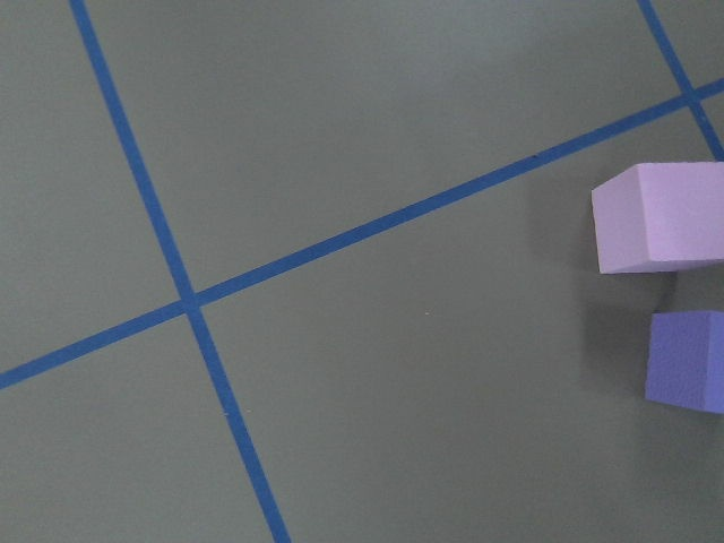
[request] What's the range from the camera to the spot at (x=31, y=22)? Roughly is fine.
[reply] 38 cm
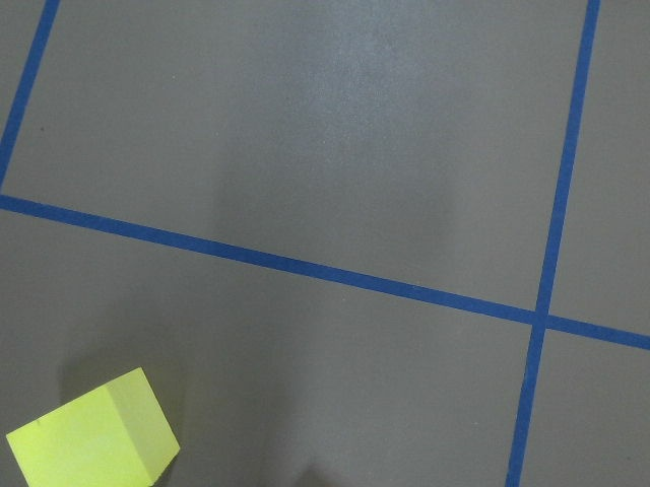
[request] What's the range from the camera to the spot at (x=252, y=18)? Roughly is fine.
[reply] 35 cm
